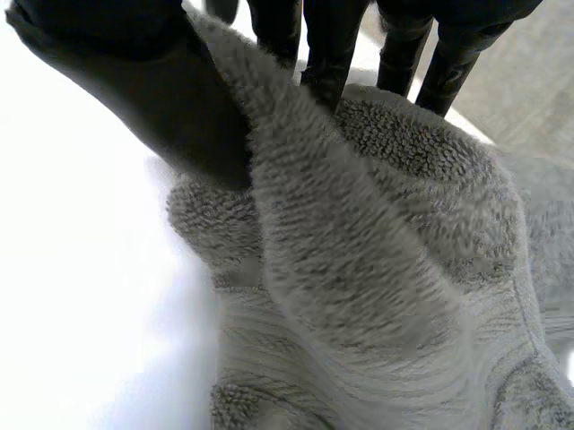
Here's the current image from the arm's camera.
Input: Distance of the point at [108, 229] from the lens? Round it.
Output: 32 cm
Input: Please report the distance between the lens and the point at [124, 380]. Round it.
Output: 26 cm
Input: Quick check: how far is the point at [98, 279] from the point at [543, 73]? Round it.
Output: 72 cm
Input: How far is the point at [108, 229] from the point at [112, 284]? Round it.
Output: 6 cm
